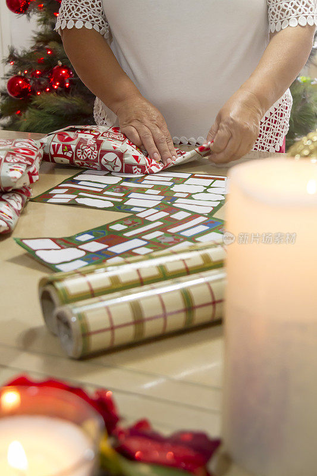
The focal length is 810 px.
Prompt: Work out whether the gift label sheet at pixel (140,191) or the red flower at pixel (94,400) is the more distant one.
Response: The gift label sheet.

Prompt: is the red and white wrapping paper at pixel (106,150) behind point (62,260) depth-wise
Response: Yes.

Prompt: Please tell me the depth of point (140,388) as seen from the camera. [centimetres]
Response: ~108 centimetres.

Prompt: Please give distance of the red and white wrapping paper at pixel (106,150) from point (133,53). [centimetres]
Response: ~47 centimetres.

Prompt: Camera distance of point (265,384), in centimetres?
Response: ~95 centimetres.

Prompt: Estimate how far from the lens point (133,53) is. [centimetres]
Response: ~218 centimetres.

Prompt: Find the distance between the red flower at pixel (94,400) and point (265,384). [centimetres]
Response: ~21 centimetres.

